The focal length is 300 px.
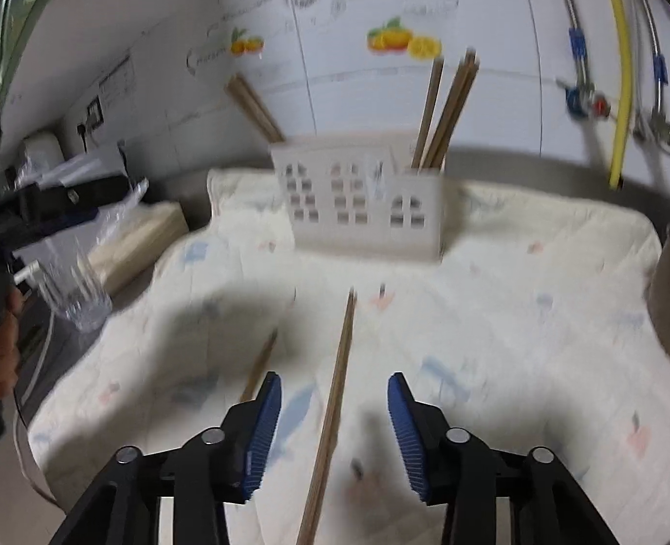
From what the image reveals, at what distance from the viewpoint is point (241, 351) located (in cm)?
25.6

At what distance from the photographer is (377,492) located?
0.451 ft

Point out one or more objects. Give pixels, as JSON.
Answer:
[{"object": "clear glass", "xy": [75, 290]}]

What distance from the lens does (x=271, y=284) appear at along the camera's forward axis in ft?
1.11

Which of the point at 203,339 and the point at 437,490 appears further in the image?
the point at 203,339

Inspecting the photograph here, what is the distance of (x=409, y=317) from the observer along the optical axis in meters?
0.26

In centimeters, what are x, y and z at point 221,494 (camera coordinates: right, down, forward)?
(-2.9, 5.4, 5.5)

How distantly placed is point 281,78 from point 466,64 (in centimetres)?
32.5

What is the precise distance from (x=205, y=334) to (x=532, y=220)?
1.378 feet

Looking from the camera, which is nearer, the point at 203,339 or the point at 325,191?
the point at 203,339

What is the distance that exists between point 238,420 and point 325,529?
10.7cm

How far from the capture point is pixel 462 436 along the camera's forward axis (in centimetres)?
6.8

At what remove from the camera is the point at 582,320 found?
215 millimetres

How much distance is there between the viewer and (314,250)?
0.38m

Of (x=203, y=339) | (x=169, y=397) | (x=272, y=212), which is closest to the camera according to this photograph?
(x=169, y=397)

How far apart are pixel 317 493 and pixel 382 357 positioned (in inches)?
4.59

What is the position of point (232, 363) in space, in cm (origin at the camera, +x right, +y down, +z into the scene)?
(-9.1, 7.9, 24.4)

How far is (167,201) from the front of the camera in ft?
1.94
